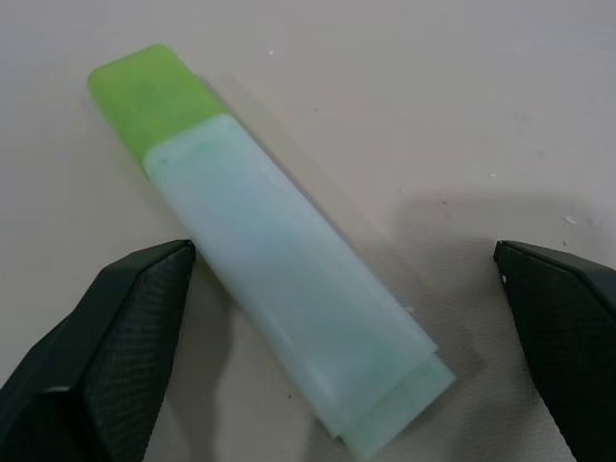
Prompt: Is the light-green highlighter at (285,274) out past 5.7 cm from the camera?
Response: yep

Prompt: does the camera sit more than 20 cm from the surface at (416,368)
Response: nope

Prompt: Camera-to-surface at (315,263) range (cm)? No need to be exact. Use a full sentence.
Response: From where the picture was taken, the surface at (315,263) is about 9 cm away.

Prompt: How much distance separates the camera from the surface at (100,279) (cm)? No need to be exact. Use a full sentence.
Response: The distance between the lens and the surface at (100,279) is 7 cm.

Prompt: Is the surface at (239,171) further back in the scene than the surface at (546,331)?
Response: yep

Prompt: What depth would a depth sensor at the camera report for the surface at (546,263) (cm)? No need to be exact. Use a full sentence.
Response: The surface at (546,263) appears at a camera distance of 8 cm.

